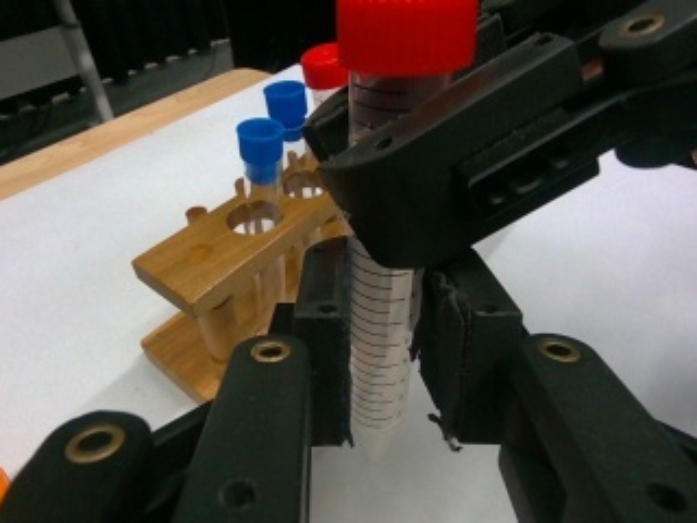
Q: I'd like the distance from the camera to the surface at (345, 192). Answer in meters.
A: 0.078 m.
Q: I want to know how far the surface at (53, 386) is from the camera. Answer in meters.
A: 0.230 m.
Q: distance from camera to the wooden rack located at (208, 262) (meters)?
A: 0.168 m.
Q: How far does the surface at (432, 373) lie from the point of view of this shot (meters)?
A: 0.093 m.
Q: the surface at (210, 46) or the surface at (412, 173) nearer to camera
A: The surface at (412, 173).
